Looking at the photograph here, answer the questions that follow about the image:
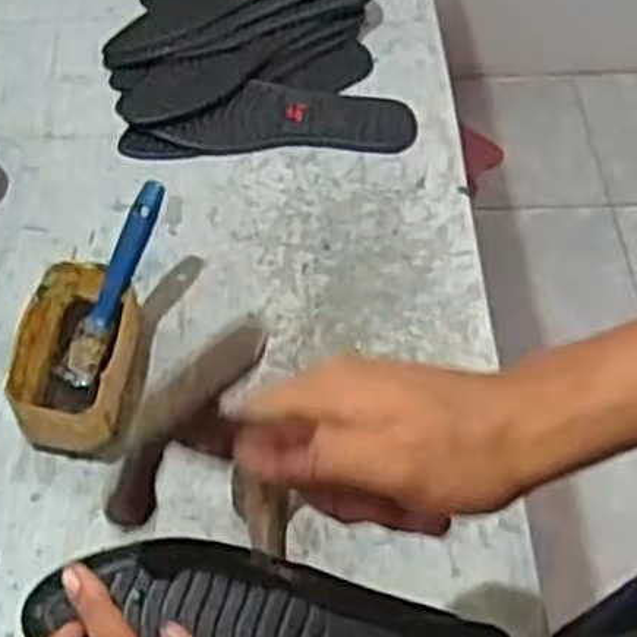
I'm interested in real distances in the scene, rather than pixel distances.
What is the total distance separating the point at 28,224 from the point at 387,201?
1.004 ft

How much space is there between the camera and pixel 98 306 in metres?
0.746

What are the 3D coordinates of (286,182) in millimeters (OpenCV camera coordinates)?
(-28, -118, 875)

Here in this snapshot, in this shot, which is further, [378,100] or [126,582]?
[378,100]

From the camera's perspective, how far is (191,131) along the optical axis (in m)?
0.884

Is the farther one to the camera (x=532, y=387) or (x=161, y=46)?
(x=161, y=46)

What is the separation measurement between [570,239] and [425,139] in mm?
1003

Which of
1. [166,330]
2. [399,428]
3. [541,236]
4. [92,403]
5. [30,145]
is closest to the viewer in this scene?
[399,428]

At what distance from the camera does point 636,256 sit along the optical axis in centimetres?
183.0

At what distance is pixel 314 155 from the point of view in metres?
0.890

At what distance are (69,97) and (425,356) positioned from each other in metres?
0.410

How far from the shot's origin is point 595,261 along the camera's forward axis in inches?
71.55

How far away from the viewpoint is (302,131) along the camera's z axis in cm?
89.9

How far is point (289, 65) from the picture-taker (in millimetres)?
929

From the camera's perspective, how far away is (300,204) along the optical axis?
866 mm

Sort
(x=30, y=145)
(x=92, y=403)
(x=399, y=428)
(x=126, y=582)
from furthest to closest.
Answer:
(x=30, y=145), (x=92, y=403), (x=126, y=582), (x=399, y=428)

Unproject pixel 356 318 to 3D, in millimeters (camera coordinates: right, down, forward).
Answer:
(28, -1, 804)

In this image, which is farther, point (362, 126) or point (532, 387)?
point (362, 126)

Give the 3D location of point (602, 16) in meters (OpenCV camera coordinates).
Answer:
(0.568, -0.608, 2.065)

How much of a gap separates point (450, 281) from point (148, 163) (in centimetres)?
27.9

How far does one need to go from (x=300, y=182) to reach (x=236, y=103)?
0.325 feet

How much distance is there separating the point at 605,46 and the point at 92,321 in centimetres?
161.8

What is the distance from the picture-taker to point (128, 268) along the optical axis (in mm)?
748
